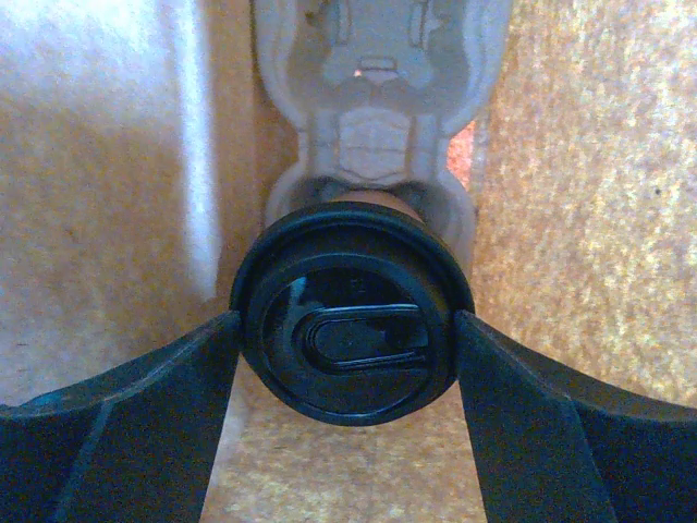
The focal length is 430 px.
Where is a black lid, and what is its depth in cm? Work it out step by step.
Pixel: (346, 291)
Edges: (236, 280), (448, 340)
Size in pixels = √((448 - 236)² + (340 - 280)²) = 220 px
Physical size ≈ 7.1 cm
Depth = focal length · physical size / size in pixels = 430 · 7.1 / 220 = 13.9 cm
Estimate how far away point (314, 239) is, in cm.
13.2
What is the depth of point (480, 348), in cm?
11.7
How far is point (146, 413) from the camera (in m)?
0.08
